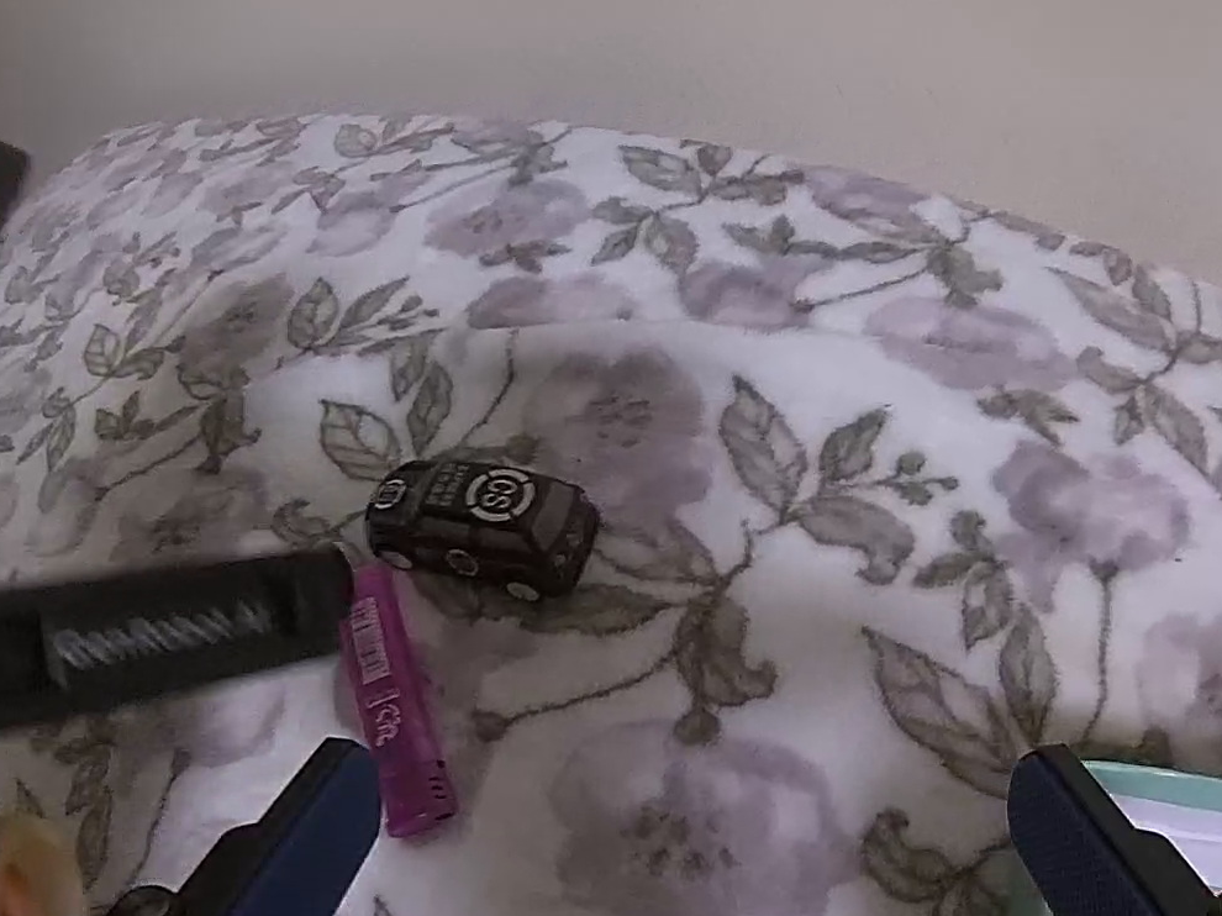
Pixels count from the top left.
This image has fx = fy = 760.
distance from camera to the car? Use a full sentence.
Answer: In this image, the depth of the car is roughly 202mm.
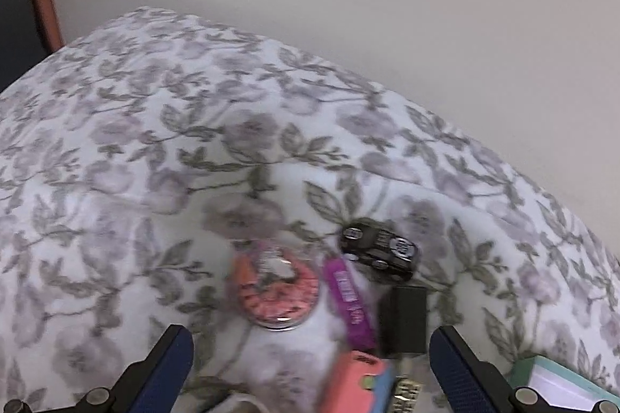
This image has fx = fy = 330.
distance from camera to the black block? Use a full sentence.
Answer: In this image, the depth of the black block is roughly 225mm.
